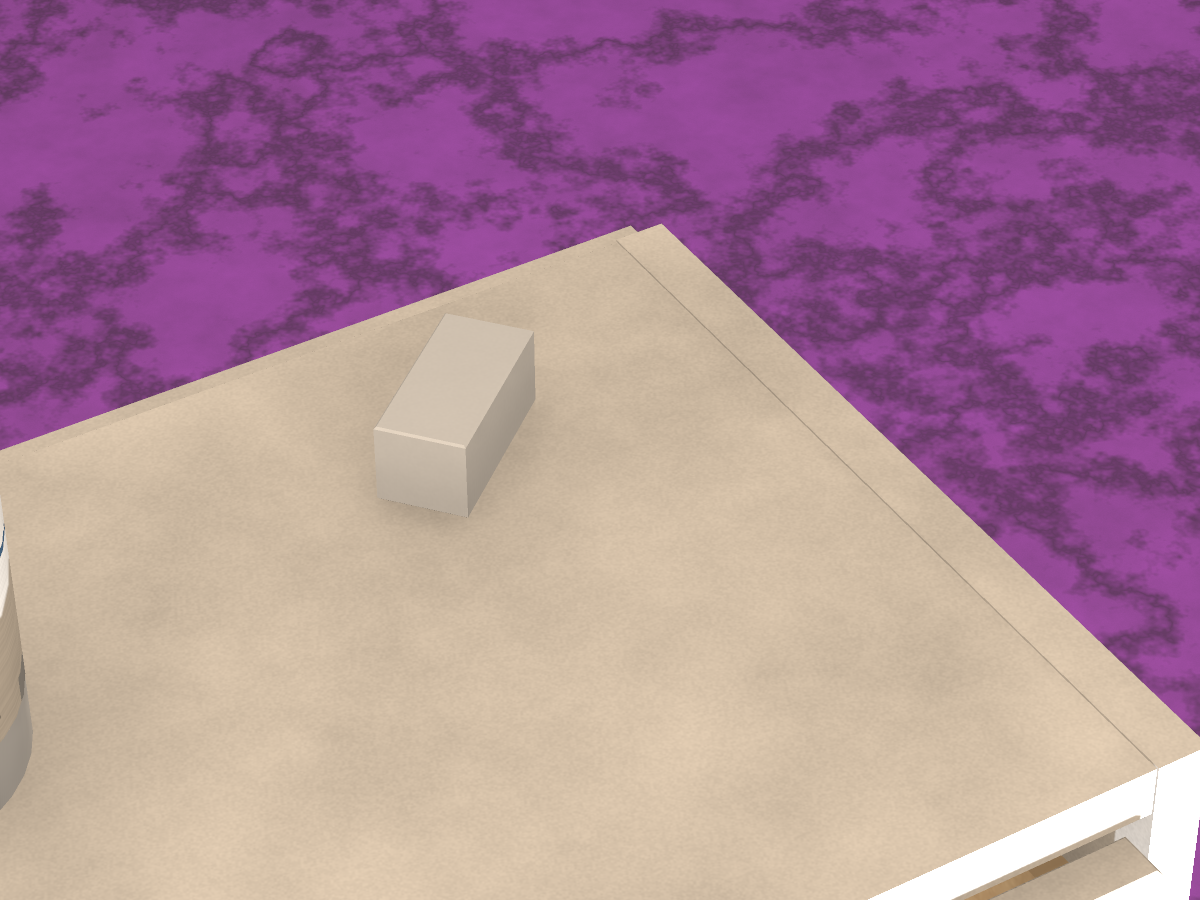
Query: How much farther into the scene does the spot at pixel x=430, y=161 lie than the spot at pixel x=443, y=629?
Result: roughly 7.5 feet
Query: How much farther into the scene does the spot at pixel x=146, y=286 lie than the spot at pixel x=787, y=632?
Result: roughly 7.0 feet
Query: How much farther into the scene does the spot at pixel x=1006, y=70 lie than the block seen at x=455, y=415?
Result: roughly 7.7 feet
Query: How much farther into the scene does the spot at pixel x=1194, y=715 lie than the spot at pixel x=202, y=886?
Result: roughly 6.0 feet
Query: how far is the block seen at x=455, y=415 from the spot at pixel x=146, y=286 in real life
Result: roughly 7.1 feet
